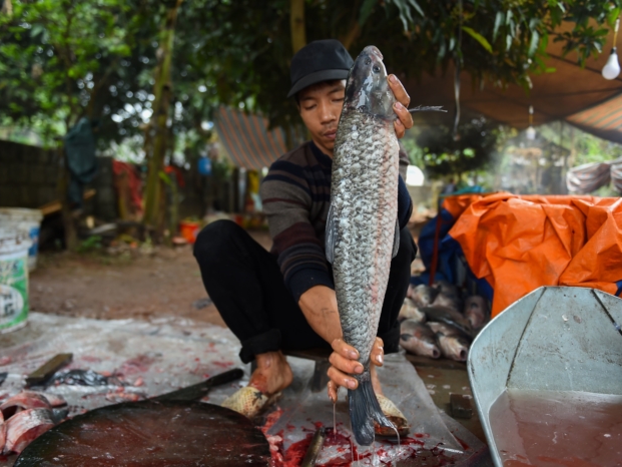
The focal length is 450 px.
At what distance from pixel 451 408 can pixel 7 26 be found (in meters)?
7.99

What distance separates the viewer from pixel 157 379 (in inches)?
106

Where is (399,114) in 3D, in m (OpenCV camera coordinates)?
(0.28, -0.38, 1.44)

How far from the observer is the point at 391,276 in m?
2.08

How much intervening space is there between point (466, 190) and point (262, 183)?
7.76ft

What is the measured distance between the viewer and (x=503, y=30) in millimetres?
3139

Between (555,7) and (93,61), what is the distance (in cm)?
685

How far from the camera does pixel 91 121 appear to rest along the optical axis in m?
7.48

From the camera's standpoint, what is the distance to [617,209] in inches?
91.5

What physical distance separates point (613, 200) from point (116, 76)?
11.1 meters

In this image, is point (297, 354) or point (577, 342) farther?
point (297, 354)

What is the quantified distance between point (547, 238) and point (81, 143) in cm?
706

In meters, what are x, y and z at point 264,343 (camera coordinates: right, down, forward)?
(-0.23, 0.54, 2.23)

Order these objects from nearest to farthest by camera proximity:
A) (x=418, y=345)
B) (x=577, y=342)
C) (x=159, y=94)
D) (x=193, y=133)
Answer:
(x=577, y=342) < (x=418, y=345) < (x=159, y=94) < (x=193, y=133)

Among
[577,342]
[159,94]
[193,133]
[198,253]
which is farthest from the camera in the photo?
[193,133]

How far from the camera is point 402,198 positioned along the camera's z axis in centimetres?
179

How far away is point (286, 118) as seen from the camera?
526 cm

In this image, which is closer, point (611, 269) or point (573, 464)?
point (573, 464)

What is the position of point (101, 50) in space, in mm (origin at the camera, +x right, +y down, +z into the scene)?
(-4531, -3960, 9824)

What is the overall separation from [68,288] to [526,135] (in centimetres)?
689

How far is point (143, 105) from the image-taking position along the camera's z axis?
11.5 meters

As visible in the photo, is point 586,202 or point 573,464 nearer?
point 573,464

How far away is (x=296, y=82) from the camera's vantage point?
206 centimetres
